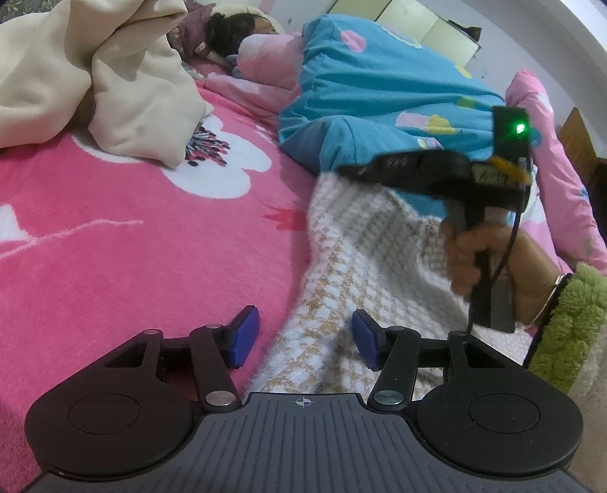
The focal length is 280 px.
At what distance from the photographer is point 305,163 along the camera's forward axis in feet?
1.251

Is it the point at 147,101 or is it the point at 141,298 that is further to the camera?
the point at 147,101

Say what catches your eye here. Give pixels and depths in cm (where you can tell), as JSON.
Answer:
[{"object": "blue quilt", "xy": [379, 94], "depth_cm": 45.2}, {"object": "person", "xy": [242, 34]}, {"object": "fuzzy green sleeve", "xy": [569, 322]}, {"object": "pink blanket", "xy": [113, 235], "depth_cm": 12.5}]

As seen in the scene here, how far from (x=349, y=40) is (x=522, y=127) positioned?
41.6cm

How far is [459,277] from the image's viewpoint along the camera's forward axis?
0.220 meters

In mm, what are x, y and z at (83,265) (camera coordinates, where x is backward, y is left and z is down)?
(-99, 99, 6)

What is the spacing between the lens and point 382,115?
47.1 centimetres

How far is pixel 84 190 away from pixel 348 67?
0.467 meters

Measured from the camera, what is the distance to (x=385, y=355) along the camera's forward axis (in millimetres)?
99

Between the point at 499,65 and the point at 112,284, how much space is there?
2.527 metres

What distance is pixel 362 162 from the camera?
300mm

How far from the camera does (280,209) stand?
0.270 meters

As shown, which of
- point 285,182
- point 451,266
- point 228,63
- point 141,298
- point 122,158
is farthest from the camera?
point 228,63

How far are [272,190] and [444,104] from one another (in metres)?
0.432

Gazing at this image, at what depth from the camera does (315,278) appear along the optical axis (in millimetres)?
178

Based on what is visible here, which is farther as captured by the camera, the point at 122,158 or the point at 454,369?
the point at 122,158

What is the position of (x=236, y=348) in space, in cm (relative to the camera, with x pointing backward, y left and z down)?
(-9.8, 2.5, 3.6)

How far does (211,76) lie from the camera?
0.532 metres
